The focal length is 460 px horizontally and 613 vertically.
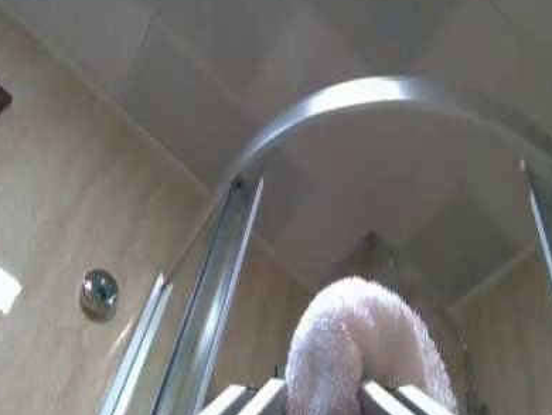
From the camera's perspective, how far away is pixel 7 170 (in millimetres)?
1142

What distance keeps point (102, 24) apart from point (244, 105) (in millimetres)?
434

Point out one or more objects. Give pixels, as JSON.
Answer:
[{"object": "towel", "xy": [360, 350]}]

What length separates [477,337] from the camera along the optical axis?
1.390 m

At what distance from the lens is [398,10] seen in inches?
45.04

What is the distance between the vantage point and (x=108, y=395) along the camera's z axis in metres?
1.007

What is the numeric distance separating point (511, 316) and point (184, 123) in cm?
107.0

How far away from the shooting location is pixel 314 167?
4.571 feet

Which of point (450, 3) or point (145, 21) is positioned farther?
point (145, 21)

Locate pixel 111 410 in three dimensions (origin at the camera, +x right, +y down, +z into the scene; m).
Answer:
(-0.356, 0.328, 0.989)

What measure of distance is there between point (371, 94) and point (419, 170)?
0.537 meters

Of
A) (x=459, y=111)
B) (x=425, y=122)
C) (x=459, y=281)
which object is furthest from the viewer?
(x=459, y=281)

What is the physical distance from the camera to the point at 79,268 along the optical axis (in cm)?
113.8

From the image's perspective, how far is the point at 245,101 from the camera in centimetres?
133.8

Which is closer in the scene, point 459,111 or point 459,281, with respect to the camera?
point 459,111

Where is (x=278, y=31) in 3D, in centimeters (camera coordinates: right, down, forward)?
(0.5, -35.0, 123.0)

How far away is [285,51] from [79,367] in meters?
0.778

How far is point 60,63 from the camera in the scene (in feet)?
4.599
